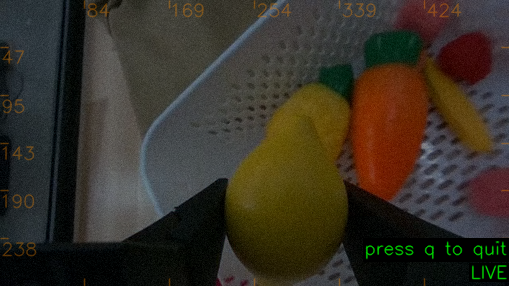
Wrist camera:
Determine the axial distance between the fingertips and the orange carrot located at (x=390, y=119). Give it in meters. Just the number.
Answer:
0.036
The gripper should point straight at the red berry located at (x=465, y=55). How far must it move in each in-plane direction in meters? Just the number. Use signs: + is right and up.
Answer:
+0.103, +0.054
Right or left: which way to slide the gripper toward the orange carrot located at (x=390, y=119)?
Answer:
right
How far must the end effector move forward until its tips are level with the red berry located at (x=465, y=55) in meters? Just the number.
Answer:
0.050
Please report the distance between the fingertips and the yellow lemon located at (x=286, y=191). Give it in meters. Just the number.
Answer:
0.031
